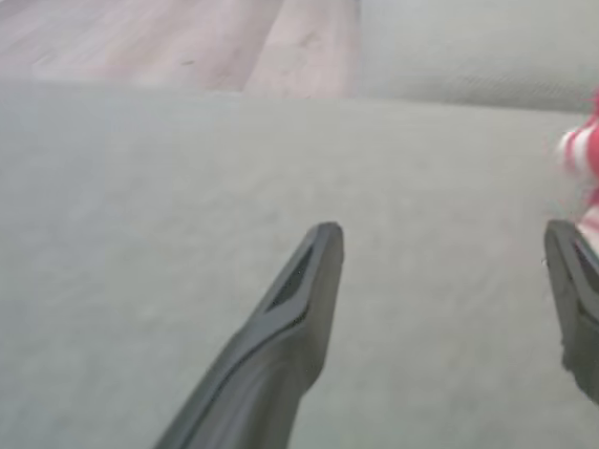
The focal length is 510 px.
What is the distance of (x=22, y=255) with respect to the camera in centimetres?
20.3

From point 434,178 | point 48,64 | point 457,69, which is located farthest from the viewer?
point 48,64

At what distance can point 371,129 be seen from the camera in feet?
0.926

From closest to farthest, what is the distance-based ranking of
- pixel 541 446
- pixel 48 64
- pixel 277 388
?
pixel 277 388, pixel 541 446, pixel 48 64

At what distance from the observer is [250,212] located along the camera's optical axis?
0.218m

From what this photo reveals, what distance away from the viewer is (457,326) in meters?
0.163

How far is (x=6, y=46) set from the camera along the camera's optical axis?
1.331 meters

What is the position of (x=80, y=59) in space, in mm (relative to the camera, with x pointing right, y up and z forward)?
(-477, 372, 1284)

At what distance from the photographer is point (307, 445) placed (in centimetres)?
13.9

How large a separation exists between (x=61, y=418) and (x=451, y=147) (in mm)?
197

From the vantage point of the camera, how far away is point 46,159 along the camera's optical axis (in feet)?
0.844

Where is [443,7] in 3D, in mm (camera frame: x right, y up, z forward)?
(169, 263, 588)

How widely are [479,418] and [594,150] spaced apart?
10.8 cm

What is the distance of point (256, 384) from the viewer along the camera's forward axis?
0.243 feet

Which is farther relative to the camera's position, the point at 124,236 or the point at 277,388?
the point at 124,236

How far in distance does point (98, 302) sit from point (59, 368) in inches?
0.98

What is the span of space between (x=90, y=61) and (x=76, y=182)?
1.151 metres

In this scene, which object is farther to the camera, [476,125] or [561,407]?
[476,125]

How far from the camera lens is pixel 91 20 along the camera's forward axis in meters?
1.485

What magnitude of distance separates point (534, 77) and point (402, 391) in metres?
0.414

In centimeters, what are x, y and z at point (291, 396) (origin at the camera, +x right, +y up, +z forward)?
(-0.1, -2.6, 8.1)

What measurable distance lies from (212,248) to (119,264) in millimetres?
30

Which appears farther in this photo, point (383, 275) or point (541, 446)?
point (383, 275)
